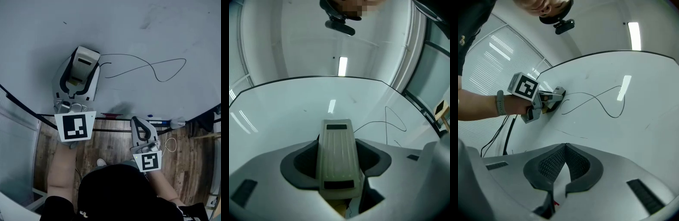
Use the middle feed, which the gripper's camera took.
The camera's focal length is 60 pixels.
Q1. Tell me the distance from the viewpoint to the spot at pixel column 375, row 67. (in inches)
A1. Roughly 72.0 in.

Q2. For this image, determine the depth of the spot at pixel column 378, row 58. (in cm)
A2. Its depth is about 160.8 cm.

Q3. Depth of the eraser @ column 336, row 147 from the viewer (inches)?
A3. It's 3.5 in away.

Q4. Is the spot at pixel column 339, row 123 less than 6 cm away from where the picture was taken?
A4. No.

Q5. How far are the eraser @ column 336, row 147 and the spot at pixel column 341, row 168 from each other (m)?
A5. Around 0.030 m.

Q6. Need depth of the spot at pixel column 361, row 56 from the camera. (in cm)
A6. 178.3 cm, roughly.

